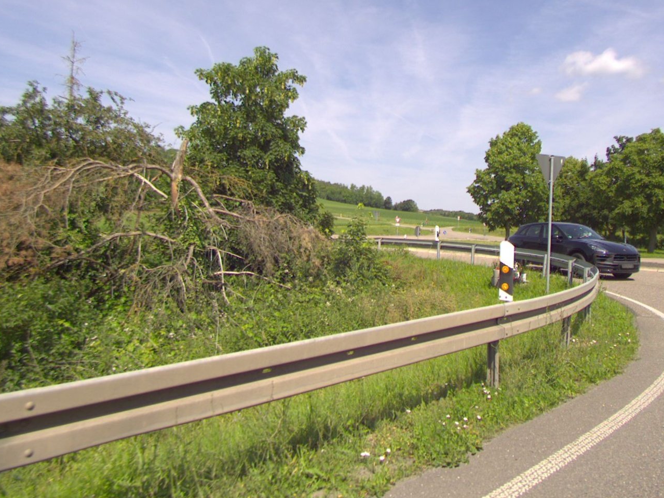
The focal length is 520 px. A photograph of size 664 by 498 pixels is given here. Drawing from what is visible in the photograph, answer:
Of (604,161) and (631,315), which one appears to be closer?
(631,315)

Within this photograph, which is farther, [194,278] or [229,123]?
[229,123]

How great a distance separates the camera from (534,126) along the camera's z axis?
5601 centimetres

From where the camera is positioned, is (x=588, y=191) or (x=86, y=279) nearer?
(x=86, y=279)

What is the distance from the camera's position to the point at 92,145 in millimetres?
15652

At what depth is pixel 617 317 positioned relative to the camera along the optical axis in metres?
8.30

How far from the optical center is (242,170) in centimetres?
1613

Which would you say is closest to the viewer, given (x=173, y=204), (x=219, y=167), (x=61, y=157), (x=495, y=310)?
(x=495, y=310)

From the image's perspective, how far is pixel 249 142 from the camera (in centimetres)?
1723

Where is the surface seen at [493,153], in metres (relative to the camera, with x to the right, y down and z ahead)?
(17.46, -9.87, 54.83)

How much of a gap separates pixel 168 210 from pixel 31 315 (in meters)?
4.03

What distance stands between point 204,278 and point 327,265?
3203mm

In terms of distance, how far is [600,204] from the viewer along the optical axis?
173ft

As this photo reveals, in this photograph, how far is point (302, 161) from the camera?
17.6 metres

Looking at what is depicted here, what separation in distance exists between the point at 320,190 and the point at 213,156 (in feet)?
12.4

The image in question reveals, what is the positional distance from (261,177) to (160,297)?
5.19 m

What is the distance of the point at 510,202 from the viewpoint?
52.6 m

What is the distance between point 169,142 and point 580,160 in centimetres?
6258

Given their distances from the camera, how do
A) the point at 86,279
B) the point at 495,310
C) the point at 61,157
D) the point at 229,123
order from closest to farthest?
the point at 495,310, the point at 61,157, the point at 86,279, the point at 229,123

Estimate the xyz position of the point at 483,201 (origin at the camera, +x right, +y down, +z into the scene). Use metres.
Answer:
(16.15, -4.94, 54.50)

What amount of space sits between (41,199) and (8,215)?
624mm

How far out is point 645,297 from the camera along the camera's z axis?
35.4ft

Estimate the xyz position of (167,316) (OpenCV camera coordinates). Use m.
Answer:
(-3.65, 1.44, 11.65)
